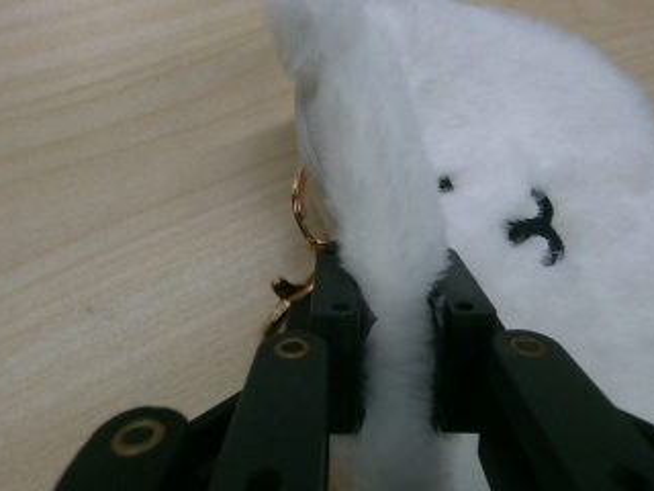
Estimate the distance between the camera and the spot at pixel <346, 203>. Report lengths in m. 0.091 m
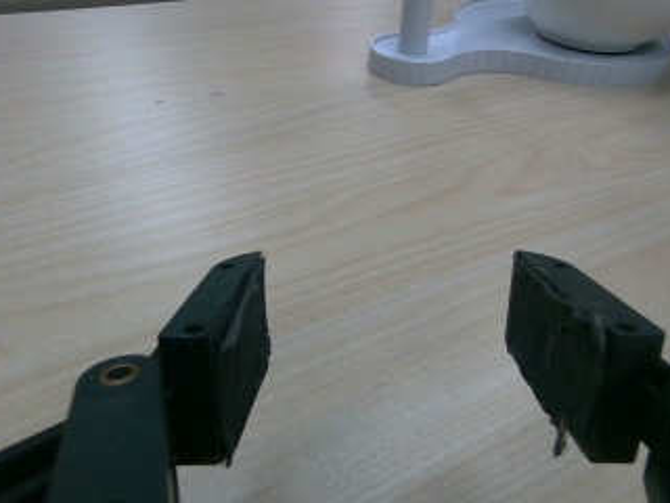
Estimate the distance between the camera and the spot at pixel <107, 91>. Report lengths in m. 0.274 m
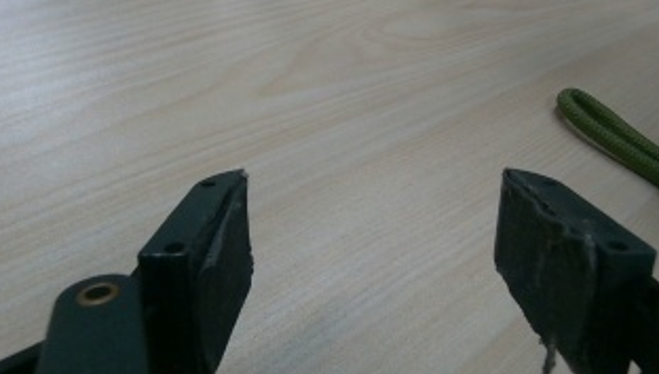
Estimate the distance between the camera and the spot at pixel <581, 180>. Report lengths in m. 0.196 m
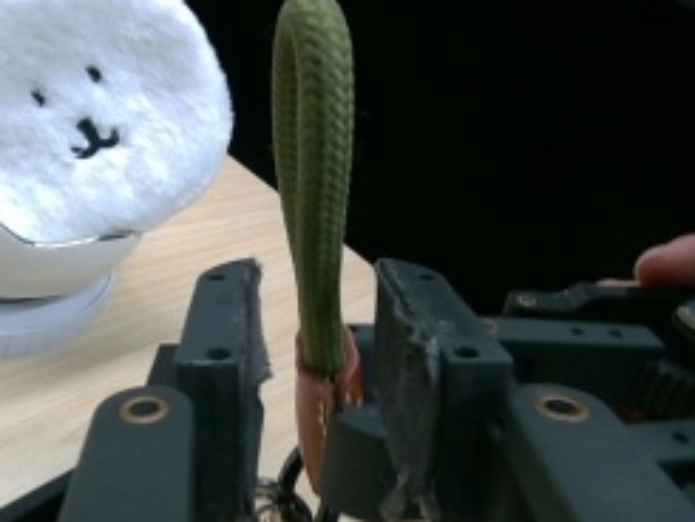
Estimate the distance between the camera and the spot at pixel <330, 182>. Report lengths in m. 0.094 m
